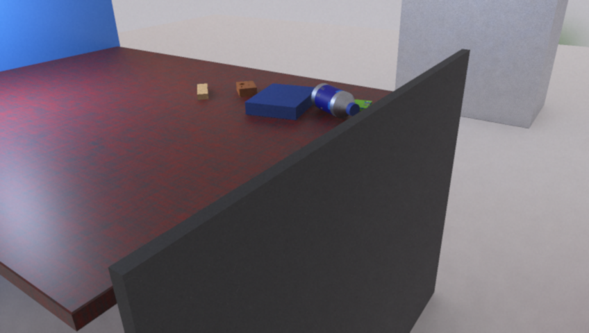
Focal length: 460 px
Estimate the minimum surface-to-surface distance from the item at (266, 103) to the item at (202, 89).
15.3 centimetres

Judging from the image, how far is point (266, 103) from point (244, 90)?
17.2 centimetres

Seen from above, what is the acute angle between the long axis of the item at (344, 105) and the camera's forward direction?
31 deg

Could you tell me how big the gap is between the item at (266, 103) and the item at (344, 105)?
1.0 centimetres

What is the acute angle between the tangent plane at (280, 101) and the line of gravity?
90 deg

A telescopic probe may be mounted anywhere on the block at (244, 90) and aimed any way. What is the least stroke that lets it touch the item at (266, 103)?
3.9 centimetres

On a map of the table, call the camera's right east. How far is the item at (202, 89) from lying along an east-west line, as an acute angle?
79 deg

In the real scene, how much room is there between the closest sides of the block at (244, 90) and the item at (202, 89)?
8.1 centimetres

